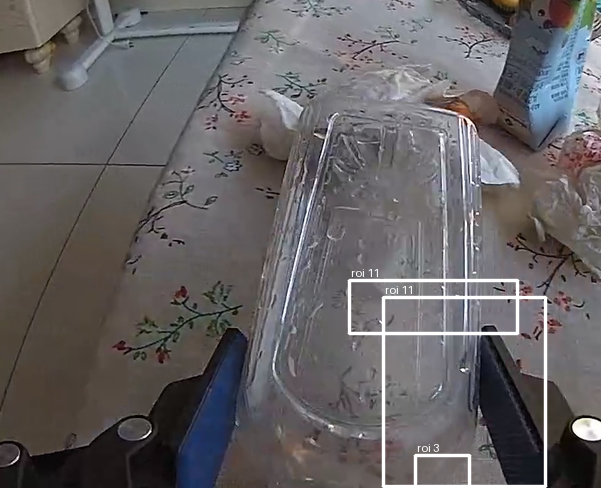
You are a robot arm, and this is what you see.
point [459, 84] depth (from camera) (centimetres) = 28.9
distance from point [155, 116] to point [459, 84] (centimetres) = 87.7
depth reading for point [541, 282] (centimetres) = 18.9
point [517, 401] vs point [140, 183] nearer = point [517, 401]
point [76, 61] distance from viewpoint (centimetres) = 116.8
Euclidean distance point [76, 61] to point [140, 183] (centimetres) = 59.4
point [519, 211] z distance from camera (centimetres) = 21.6
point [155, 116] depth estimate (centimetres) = 102.2
